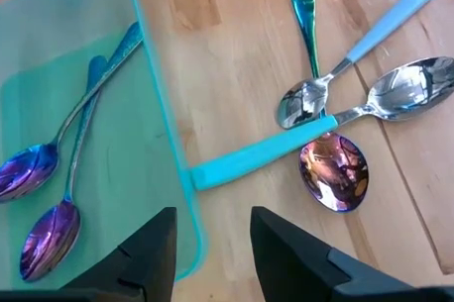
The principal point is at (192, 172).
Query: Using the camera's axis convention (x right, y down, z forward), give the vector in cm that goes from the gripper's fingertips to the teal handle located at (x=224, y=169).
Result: (1.3, -1.9, 12.6)
